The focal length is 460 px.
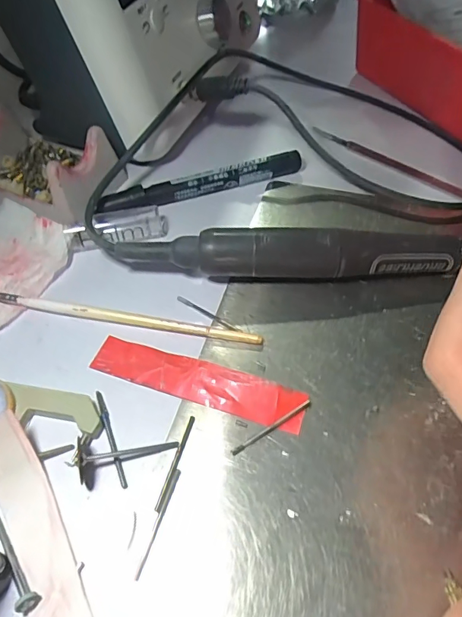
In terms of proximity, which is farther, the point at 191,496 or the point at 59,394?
the point at 59,394

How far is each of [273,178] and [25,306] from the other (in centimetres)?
18.3

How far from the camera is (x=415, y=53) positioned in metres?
0.347

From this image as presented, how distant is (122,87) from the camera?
11.47 inches

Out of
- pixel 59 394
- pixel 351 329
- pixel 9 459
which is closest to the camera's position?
pixel 9 459

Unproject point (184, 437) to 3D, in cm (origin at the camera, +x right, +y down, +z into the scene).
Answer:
(-2.1, 5.9, 21.1)

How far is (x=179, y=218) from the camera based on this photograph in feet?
1.013

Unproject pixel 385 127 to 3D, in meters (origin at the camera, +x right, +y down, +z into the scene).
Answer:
(0.124, -0.144, 0.369)

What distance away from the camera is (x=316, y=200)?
31.1 cm

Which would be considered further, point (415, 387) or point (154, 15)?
point (154, 15)

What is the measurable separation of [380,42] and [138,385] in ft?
1.119

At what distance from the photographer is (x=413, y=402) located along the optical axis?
0.713ft

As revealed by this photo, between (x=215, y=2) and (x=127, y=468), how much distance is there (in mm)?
322

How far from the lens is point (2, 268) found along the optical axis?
10.98 inches

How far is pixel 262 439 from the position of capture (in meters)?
0.209

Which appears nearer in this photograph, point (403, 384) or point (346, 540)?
point (346, 540)

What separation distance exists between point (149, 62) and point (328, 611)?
30.9 cm

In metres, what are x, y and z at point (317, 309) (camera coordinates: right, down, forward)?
(0.048, 0.001, 0.253)

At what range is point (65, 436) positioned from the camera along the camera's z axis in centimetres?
21.6

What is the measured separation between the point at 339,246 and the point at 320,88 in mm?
219

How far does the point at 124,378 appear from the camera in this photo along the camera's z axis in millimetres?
234

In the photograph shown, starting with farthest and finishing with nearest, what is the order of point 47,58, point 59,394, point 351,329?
point 47,58 → point 351,329 → point 59,394

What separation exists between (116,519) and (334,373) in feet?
0.389
